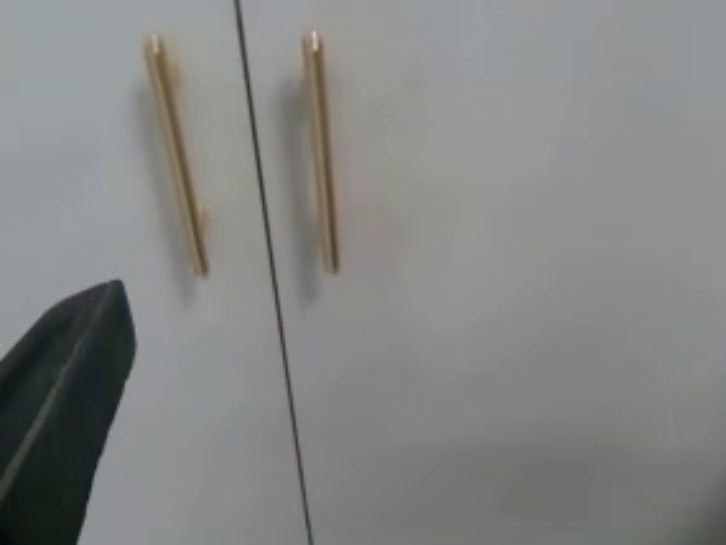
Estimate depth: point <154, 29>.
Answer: 44.0cm
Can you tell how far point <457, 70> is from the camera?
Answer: 46.1cm
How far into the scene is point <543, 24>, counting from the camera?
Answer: 44.7cm
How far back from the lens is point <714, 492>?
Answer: 72.7cm
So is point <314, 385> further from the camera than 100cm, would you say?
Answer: no
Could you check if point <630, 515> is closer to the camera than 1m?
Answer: yes
